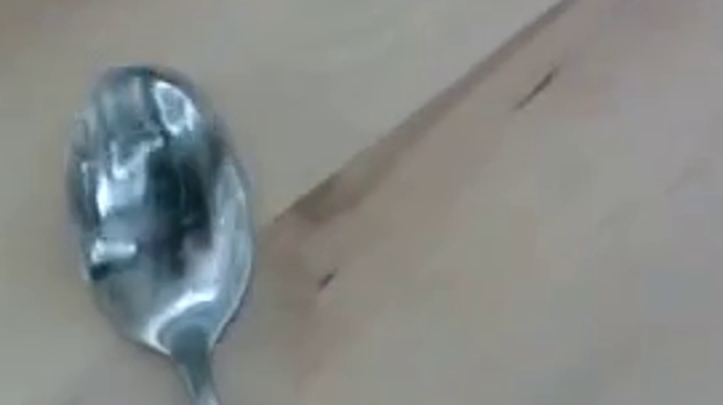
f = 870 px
Measured from the camera, the farther of the surface at (x=513, y=83) and the surface at (x=238, y=206) is the surface at (x=513, y=83).
The camera is separated from the surface at (x=153, y=83) by 7.1 inches.
The surface at (x=697, y=1) is at a depth of 8.7 inches.
The surface at (x=446, y=142) is at a depth of 7.7 inches.
